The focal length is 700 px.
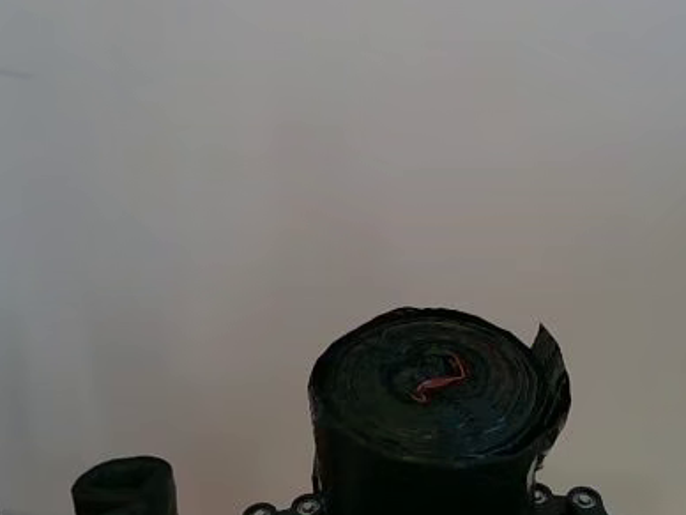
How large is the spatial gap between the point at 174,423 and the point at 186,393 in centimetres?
2.8

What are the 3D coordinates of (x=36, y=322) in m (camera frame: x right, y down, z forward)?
(-0.224, 0.048, 0.531)

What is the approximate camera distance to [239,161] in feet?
1.50

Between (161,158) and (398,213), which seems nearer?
(398,213)

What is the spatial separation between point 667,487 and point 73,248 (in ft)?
1.43

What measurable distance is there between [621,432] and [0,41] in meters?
0.48

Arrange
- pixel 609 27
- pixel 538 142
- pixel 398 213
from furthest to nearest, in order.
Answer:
pixel 398 213
pixel 538 142
pixel 609 27

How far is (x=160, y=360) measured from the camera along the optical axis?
0.51 m

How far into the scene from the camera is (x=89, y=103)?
472mm

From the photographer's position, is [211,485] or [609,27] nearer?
[609,27]

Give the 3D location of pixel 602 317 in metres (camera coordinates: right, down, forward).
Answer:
(0.162, 0.038, 0.425)

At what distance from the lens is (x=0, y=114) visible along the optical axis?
1.608 ft

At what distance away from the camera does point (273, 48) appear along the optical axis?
1.414ft

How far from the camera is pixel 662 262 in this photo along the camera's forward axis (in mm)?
407

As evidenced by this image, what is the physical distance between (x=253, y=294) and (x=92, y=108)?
163 millimetres

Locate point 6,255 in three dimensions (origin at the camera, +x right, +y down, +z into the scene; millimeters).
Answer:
(-241, -2, 521)

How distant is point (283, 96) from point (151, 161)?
104mm

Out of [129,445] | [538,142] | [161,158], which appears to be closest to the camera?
[538,142]

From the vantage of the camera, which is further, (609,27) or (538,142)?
(538,142)

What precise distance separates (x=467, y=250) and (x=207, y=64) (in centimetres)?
20.2

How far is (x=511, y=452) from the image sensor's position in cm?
10.7

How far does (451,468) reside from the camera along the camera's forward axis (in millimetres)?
104

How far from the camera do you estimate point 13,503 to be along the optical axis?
585mm
